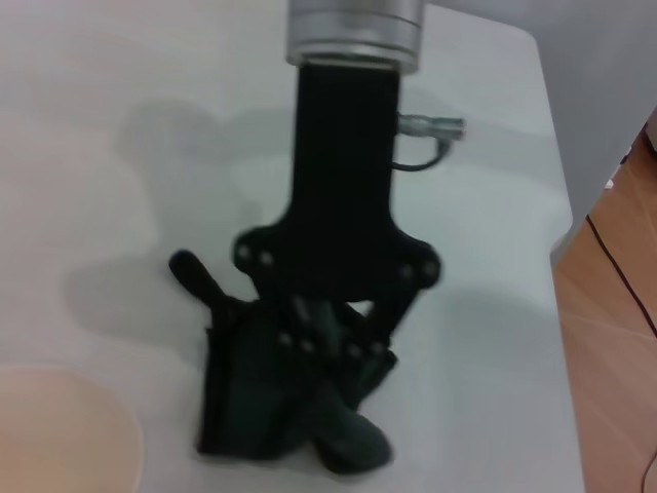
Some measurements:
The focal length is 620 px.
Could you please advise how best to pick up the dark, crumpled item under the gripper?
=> Pinch a raised fold and lift gently.
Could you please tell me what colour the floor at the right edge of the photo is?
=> The floor is an orange-brown colour.
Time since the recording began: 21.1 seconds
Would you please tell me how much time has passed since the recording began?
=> 21.1 seconds have passed since the recording began.
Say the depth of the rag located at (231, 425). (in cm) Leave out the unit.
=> 28.0
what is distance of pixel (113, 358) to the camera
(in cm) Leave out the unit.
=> 31.6
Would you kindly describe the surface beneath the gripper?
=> It is a smooth, white tabletop with a rounded corner.
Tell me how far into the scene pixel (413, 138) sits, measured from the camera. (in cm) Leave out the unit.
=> 53.5
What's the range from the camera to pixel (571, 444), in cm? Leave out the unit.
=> 33.6
